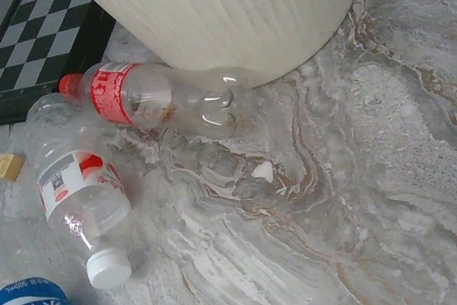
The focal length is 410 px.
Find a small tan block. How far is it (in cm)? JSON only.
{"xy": [4, 166], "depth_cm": 48.0}
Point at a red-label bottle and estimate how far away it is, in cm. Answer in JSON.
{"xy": [149, 95], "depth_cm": 36.8}
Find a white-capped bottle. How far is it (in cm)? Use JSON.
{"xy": [81, 199], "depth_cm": 34.2}
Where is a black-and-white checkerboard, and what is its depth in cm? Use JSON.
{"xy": [29, 32], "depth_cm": 53.2}
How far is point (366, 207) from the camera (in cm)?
29.9
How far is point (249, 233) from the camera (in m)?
0.328
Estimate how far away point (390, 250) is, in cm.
28.0
